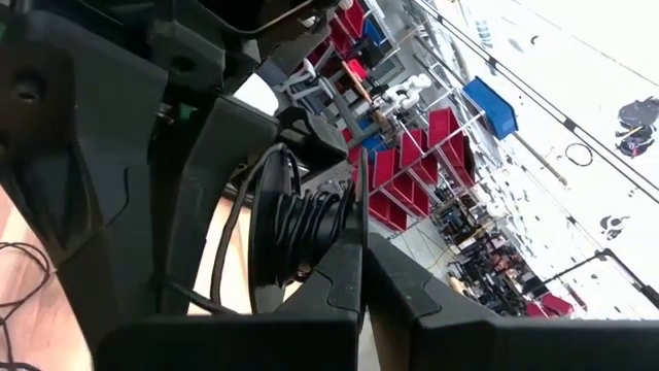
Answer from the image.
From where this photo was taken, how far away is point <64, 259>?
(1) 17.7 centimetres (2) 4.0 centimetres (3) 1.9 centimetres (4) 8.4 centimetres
4

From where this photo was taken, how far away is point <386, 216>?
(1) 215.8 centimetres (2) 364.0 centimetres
2

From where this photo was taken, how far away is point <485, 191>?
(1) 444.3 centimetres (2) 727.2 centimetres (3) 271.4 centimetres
1

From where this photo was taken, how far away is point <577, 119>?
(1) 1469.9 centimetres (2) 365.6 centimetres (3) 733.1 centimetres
2

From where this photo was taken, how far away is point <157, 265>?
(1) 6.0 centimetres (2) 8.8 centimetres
2

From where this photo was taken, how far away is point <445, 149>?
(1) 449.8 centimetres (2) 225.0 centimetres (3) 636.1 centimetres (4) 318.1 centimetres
4

